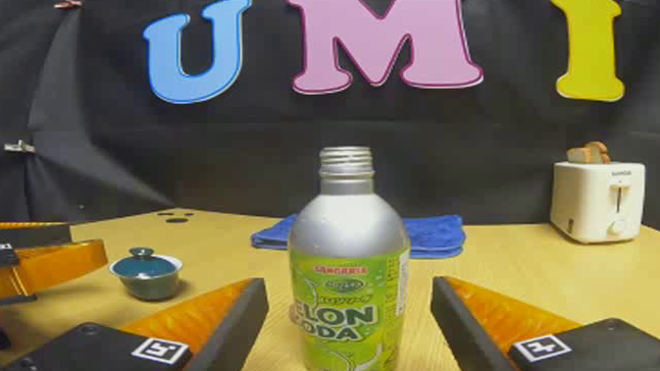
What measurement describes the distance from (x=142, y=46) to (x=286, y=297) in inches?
35.26

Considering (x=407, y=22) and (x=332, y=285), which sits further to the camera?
(x=407, y=22)

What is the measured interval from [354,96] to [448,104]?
21.9cm

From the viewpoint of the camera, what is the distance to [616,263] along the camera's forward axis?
0.386 m

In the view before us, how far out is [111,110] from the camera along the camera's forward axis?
863 millimetres

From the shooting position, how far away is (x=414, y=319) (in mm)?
334

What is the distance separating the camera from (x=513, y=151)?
2.261ft

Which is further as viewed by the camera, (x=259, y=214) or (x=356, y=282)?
(x=259, y=214)

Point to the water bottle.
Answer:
[348,276]

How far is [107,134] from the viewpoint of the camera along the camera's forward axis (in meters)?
0.890

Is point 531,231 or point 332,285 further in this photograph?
point 531,231

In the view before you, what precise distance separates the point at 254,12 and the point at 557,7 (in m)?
0.781

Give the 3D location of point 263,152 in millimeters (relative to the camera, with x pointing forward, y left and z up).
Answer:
(805, 167, 93)

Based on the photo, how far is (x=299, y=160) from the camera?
0.795 meters

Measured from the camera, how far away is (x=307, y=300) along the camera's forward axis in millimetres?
214

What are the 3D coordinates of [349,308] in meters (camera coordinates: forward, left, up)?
(0.203, -0.012, -0.093)

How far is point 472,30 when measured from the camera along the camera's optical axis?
62.4cm

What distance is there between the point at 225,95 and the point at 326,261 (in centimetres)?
71.3
